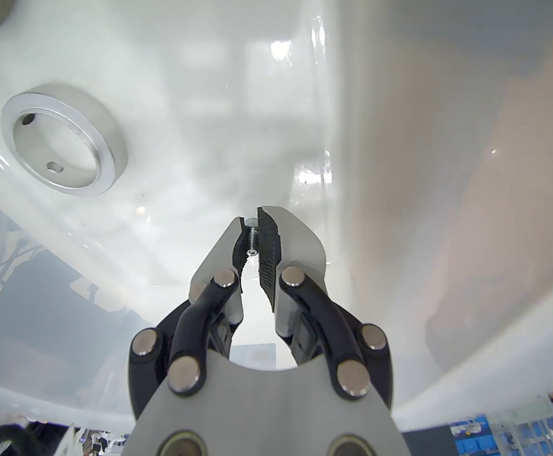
1. Which object lies further away from the lens, the small threaded bolt @ (251, 239) or the spot at pixel (202, 110)?
small threaded bolt @ (251, 239)
2. Q: distance between the small threaded bolt @ (251, 239) and the spot at pixel (202, 110), in centimeters? Digits only.
6.6
3. Please report the distance between the lens and the spot at pixel (267, 349). Give it in centimeters. Digits only.
14.9
4. how far the spot at pixel (179, 224) from the spot at pixel (172, 193)
Give it in centimeters. Digits only.
2.5
5. Which is the more faraway one, the spot at pixel (104, 423) or the spot at pixel (167, 118)?
spot at pixel (104, 423)
6. What is the true 3D distance from the spot at pixel (280, 21) to the spot at pixel (167, 118), in centimeters? Digits only.
6.1
7. Find the distance between the spot at pixel (280, 21) and the camera. Give it in centimeters. Digits only.
7.4
8. what depth is the spot at pixel (172, 193) at
Give it in centimeters. Digits only.
12.7
